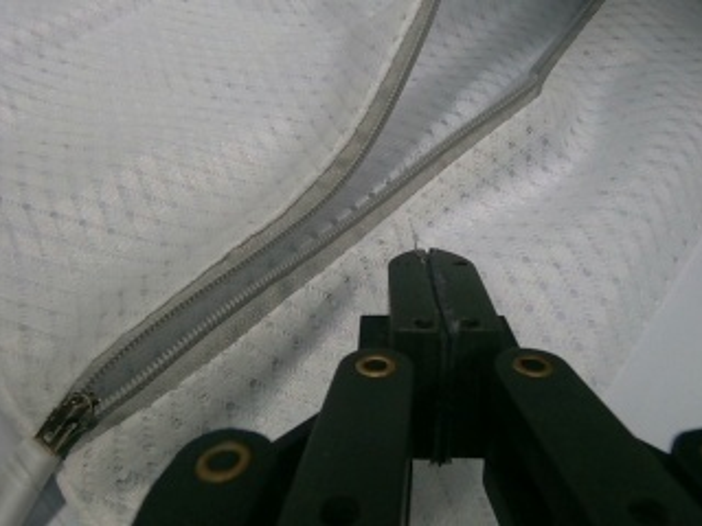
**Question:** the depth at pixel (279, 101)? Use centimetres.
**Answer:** Approx. 15.1 cm

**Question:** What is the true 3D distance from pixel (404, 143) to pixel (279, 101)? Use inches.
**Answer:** Approx. 1.7 in

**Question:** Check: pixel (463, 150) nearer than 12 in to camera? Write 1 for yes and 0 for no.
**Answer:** 1

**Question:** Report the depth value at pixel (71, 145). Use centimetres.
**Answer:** Approx. 14.2 cm

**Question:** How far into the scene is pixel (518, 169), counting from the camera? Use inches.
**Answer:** Approx. 5.5 in

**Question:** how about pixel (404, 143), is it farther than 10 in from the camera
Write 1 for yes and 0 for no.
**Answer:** 0

